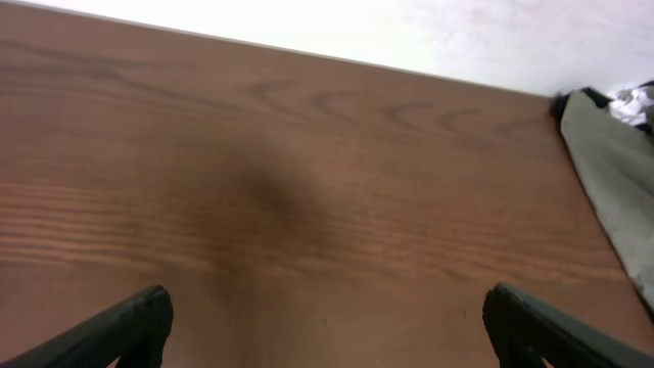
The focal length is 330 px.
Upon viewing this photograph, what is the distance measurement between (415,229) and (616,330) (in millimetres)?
274

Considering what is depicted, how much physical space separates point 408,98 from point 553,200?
266 mm

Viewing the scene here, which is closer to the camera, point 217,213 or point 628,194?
point 217,213

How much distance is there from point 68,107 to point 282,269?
311 millimetres

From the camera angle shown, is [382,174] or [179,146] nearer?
[179,146]

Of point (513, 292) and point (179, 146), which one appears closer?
point (513, 292)

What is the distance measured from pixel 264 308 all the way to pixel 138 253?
0.133 metres

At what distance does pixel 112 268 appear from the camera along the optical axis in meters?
0.306

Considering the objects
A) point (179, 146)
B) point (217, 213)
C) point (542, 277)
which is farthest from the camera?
point (542, 277)

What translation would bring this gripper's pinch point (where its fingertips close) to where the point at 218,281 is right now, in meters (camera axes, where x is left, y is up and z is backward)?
(0.108, -0.061, -0.227)

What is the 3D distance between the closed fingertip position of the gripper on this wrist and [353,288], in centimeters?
26.8

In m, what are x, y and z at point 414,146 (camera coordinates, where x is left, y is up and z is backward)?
(-0.121, 0.054, -0.478)

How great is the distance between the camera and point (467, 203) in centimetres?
44.8

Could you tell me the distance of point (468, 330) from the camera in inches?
14.06

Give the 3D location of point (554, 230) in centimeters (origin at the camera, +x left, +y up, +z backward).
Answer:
(-31.3, -6.4, -46.0)

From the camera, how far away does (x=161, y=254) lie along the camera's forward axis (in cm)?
32.3

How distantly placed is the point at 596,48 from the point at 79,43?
777 millimetres

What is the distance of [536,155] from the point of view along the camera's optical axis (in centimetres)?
53.4

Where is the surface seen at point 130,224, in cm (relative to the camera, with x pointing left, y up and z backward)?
(20.1, -4.0, -33.1)

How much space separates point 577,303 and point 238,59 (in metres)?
0.557

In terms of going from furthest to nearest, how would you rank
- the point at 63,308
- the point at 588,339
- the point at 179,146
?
1. the point at 179,146
2. the point at 63,308
3. the point at 588,339

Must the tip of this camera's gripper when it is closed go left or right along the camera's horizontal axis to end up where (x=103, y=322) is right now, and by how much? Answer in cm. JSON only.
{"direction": "left", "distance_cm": 4.7}

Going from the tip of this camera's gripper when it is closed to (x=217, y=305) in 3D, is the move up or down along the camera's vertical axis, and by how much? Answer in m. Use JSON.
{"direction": "down", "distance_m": 0.080}

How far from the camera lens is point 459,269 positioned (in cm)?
39.4

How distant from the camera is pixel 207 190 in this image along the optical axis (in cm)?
36.9

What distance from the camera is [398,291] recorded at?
0.361 metres

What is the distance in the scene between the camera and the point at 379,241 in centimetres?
38.7
